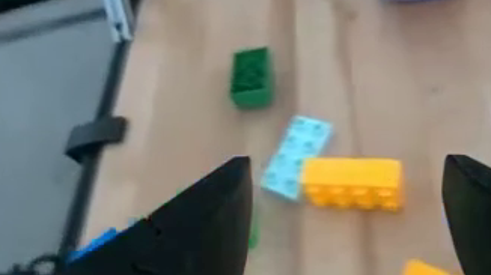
In image terms, the vertical direction the green brick at (252, 80) must move to reach the yellow brick at (345, 181) is down.
direction to move the yellow brick at (345, 181) to reach the green brick at (252, 80), left or right: left
